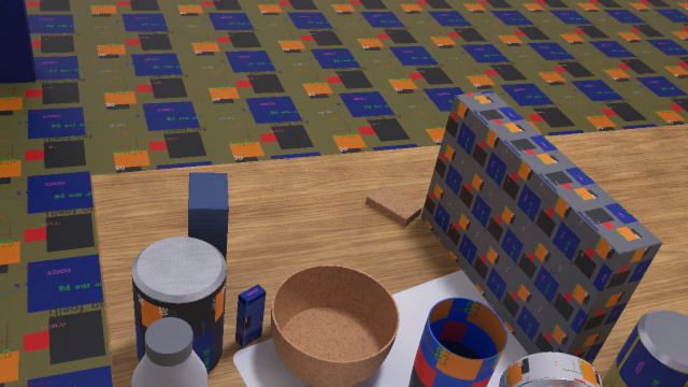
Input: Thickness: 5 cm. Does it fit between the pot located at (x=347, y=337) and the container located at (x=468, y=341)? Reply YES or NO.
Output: NO.
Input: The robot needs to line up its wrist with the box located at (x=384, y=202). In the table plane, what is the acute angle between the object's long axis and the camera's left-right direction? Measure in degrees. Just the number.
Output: 38
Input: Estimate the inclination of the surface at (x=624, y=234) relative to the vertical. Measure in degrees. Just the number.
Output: 90
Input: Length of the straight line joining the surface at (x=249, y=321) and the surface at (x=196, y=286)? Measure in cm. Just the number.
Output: 10
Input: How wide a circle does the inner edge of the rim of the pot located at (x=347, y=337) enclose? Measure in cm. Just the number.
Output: 11
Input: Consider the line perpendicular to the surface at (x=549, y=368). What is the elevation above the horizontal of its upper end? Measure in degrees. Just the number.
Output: 70
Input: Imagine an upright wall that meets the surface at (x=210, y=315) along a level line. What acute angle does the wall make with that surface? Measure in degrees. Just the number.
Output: 0
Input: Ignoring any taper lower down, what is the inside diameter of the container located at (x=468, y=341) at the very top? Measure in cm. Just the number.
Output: 6
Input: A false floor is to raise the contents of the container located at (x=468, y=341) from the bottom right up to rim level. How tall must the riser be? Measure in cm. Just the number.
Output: 10
